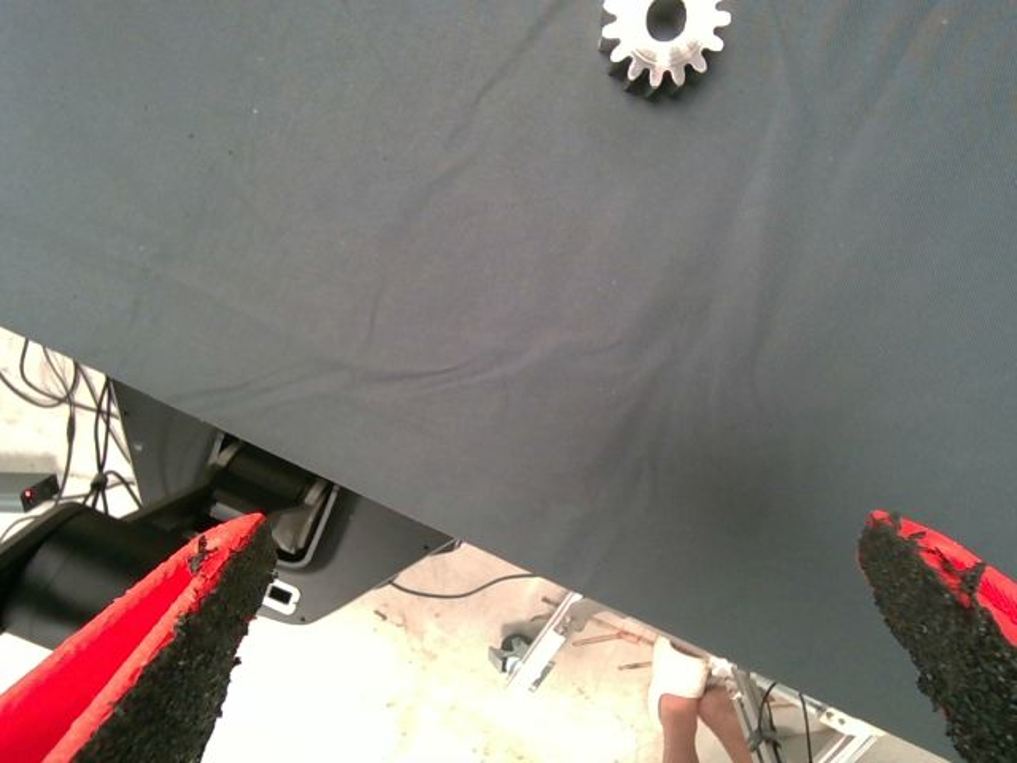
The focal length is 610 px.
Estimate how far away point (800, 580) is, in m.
0.34
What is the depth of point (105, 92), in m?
0.29
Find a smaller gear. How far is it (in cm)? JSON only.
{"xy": [638, 51], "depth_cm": 25.7}
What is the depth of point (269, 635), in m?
1.29
